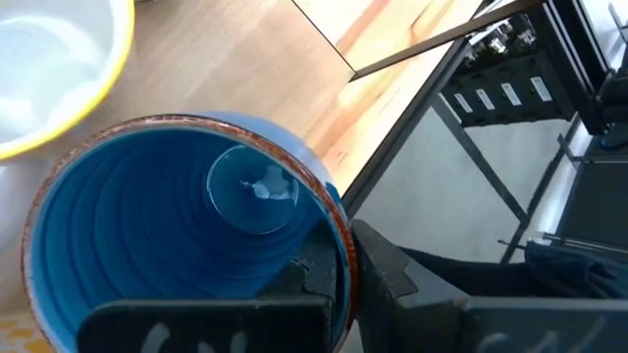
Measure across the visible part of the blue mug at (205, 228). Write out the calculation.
Real span ≈ 8.7 cm
Edge pixels: (24, 235), (347, 224)
Apparent span = √((347 - 24)² + (235 - 224)²) = 323 px
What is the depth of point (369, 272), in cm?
7.4
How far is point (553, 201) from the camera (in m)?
1.899
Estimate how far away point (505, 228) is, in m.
1.701
